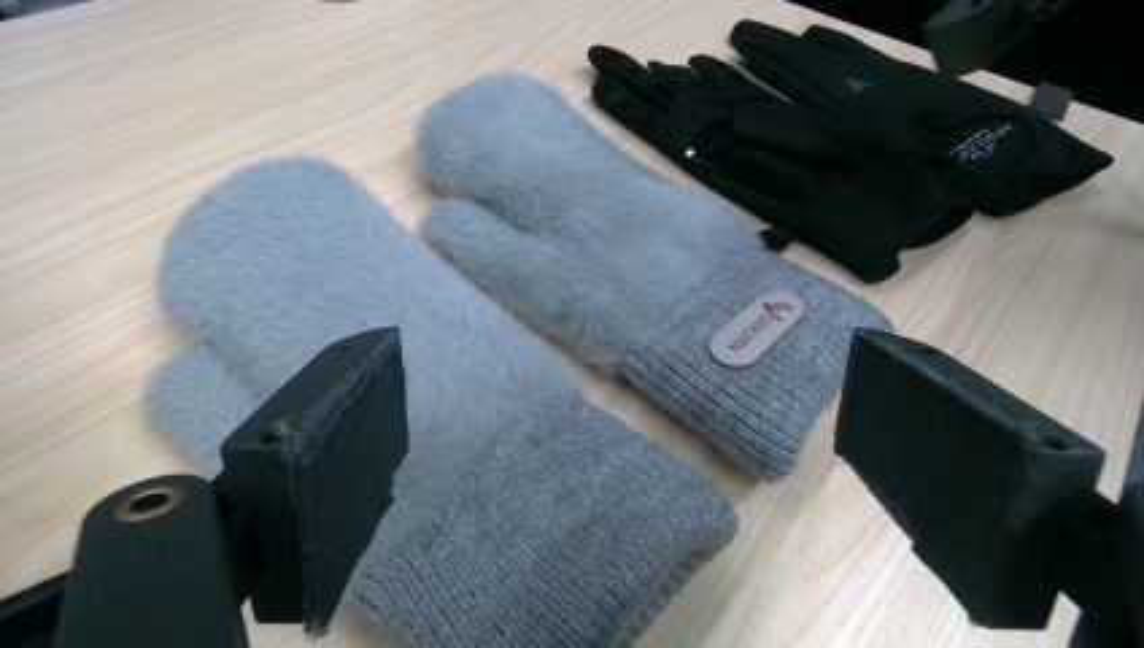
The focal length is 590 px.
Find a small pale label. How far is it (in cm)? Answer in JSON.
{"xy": [746, 338], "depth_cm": 18.7}
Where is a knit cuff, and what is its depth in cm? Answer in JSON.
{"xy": [546, 560], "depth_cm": 14.0}
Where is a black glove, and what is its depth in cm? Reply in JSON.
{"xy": [994, 149], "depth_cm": 30.7}
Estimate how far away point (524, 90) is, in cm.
27.8
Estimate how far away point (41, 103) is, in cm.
30.5
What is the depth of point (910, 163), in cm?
28.6
